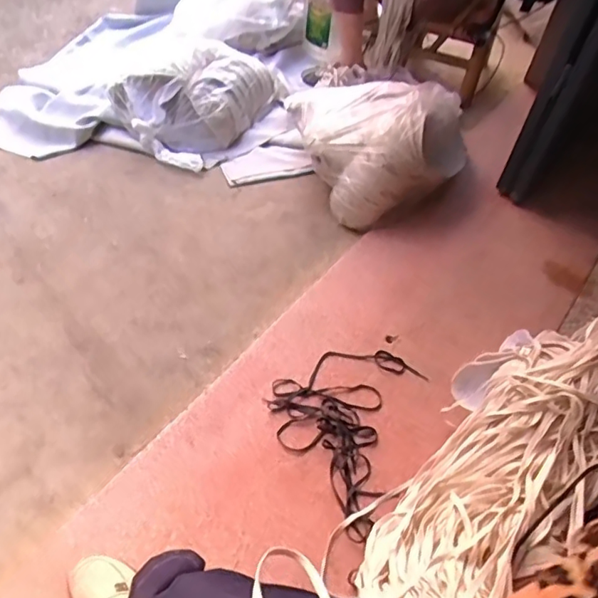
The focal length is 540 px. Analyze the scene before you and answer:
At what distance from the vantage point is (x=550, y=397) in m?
0.725

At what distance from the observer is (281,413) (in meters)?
1.020

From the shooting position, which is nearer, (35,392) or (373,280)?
(35,392)

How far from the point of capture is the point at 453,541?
614 millimetres

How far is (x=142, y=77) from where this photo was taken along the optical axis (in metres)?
1.568

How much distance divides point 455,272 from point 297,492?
69.8cm

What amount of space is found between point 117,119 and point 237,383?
3.263 ft

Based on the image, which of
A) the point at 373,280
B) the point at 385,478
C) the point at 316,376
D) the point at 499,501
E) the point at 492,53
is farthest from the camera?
the point at 492,53

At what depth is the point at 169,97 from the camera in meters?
1.573

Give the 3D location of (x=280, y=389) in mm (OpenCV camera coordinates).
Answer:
(-37, 178, 1056)

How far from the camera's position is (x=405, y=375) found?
110.0 centimetres

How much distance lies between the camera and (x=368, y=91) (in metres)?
1.592

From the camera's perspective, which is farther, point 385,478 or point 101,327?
point 101,327

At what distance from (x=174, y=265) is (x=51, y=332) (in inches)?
12.31

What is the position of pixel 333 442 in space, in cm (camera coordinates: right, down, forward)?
(6.3, 26.0, 98.0)

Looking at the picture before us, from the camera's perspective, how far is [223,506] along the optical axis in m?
0.905

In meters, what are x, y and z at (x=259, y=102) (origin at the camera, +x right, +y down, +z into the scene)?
(-0.127, -0.631, 1.729)

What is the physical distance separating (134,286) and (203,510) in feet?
1.878

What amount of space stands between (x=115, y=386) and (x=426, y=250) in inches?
31.01

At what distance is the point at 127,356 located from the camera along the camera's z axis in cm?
110.7

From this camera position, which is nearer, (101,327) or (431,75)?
(101,327)

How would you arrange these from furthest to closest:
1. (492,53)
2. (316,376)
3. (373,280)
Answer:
(492,53) → (373,280) → (316,376)

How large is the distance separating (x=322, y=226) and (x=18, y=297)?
2.431 feet
